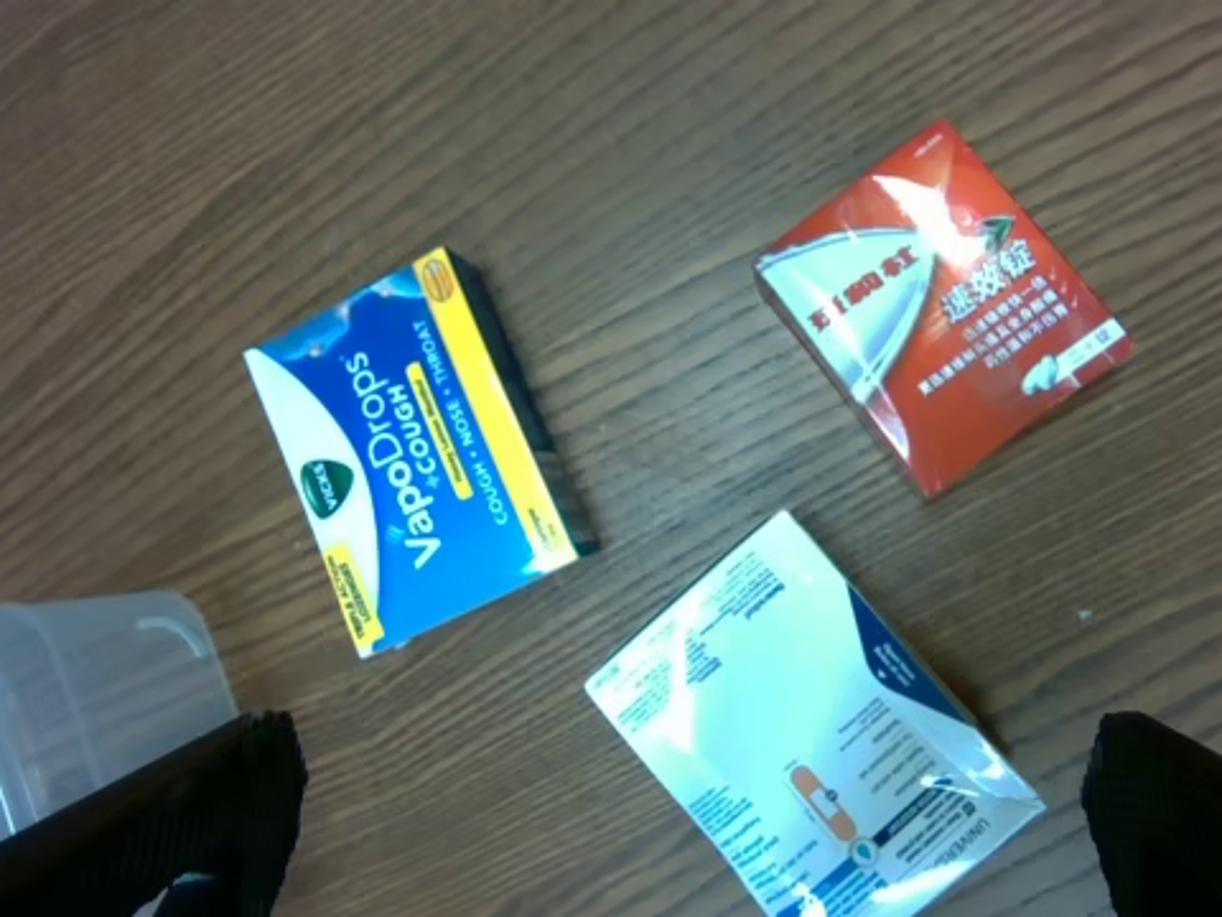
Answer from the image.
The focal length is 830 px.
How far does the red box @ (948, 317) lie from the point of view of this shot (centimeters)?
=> Approximately 23.7 cm
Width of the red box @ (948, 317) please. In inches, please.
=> Approximately 2.8 in
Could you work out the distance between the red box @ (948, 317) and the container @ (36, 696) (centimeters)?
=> Approximately 27.7 cm
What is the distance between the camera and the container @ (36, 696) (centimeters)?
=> Approximately 22.7 cm
